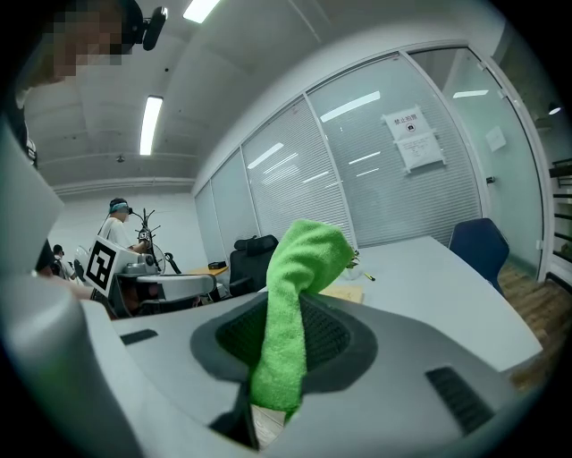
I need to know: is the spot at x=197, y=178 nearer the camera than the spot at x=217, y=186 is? no
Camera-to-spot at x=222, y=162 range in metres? 2.01 metres
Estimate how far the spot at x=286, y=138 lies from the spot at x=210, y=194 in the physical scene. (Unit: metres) 1.93 metres
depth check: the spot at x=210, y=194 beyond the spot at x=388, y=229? yes
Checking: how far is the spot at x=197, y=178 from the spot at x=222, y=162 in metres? 1.25 metres
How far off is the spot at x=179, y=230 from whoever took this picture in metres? 2.69 metres
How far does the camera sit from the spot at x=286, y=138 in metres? 1.30 metres
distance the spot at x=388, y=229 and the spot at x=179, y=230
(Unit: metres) 3.75 metres
